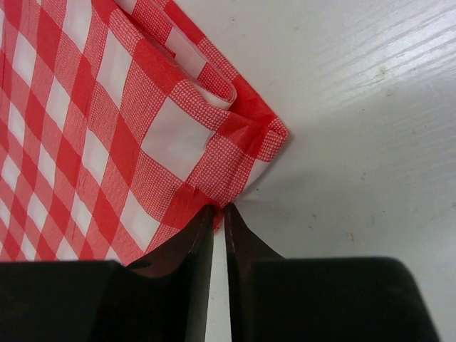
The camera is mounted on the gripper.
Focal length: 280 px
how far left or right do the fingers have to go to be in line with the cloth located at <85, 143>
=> 9.6 cm to the left
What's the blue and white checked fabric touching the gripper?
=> It's red and white, not blue; looks like a checked cloth.
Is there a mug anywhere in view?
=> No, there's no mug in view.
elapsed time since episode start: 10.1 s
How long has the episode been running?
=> It's been running for 10.1 s.
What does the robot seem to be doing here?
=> It seems to be grasping a piece of fabric by its corner, maybe to fold or move it.
